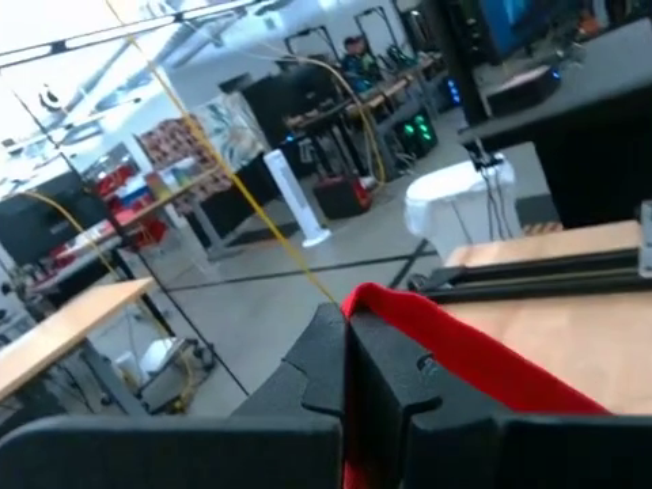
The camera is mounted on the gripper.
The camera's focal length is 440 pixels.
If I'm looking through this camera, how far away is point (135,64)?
5.02m
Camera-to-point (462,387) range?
0.06m
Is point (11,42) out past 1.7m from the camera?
yes
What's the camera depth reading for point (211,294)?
4.66m
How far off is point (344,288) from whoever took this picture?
3.36m
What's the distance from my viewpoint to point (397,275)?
3.15m
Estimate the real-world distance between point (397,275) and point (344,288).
0.44m
